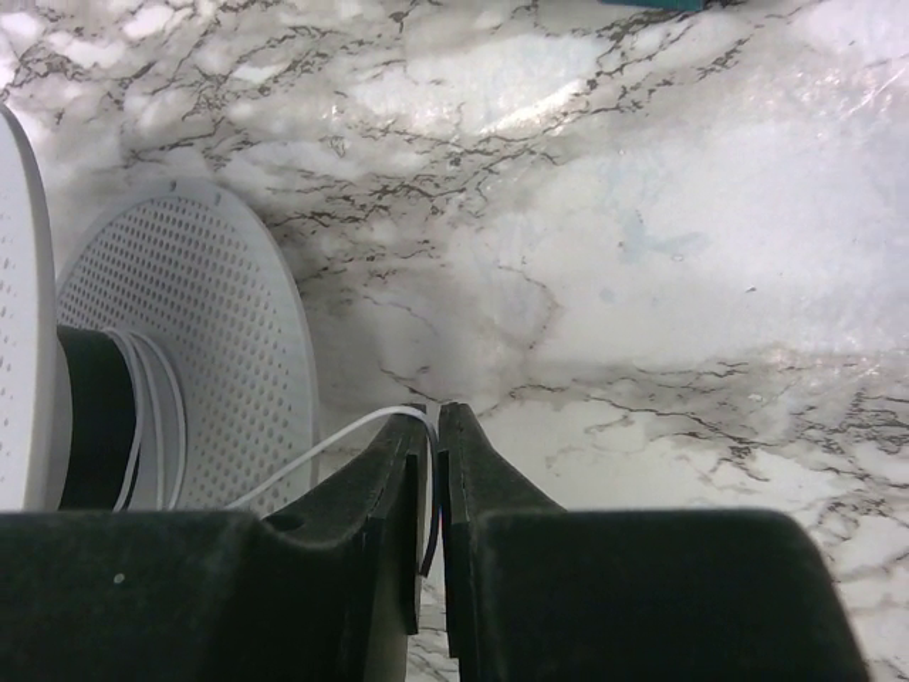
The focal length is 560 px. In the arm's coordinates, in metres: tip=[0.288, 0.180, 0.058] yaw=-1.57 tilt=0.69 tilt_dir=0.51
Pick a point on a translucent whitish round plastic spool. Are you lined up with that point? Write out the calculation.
Translucent whitish round plastic spool: pixel (178, 266)
Going straight down, the gripper lands at: (489, 367)
Error right in the picture: about -0.100 m
Error up in the picture: about 0.034 m
Picture right, in the arm's axes = (cos(yaw), sin(yaw)) = (cos(-1.57), sin(-1.57)) = (0.001, -1.000)
Picture up, in the arm's axes = (-sin(yaw), cos(yaw)) = (1.000, 0.001)
Move = error right * picture right + error up * picture up = -0.100 * (0.001, -1.000) + 0.034 * (1.000, 0.001) = (0.034, 0.100) m
Target = tip + move = (0.288, 0.180) + (0.034, 0.100) = (0.322, 0.280) m
Length of the move = sqrt(0.034^2 + 0.100^2) = 0.106 m
Lined up (within 0.02 m)? 0.106 >= 0.02, so no
